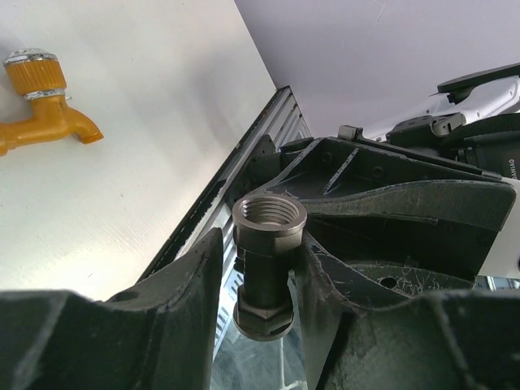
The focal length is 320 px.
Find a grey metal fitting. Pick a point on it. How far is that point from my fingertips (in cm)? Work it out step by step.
Where the fingertips would meet: at (257, 235), depth ≈ 14.9 cm
Grey metal fitting: at (267, 259), depth ≈ 11.5 cm
Ahead = object depth - fingertip depth = 11.5 - 14.9 = -3.4 cm
Right of the fingertips ≈ 0.4 cm
Down from the fingertips ≈ 0.5 cm
Straight-line distance = √(ahead² + right² + down²) = √((-3.4)² + 0.4² + 0.5²) = 3.5 cm
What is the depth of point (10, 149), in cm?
25.2
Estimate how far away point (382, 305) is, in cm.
6.4
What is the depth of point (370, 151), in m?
0.172
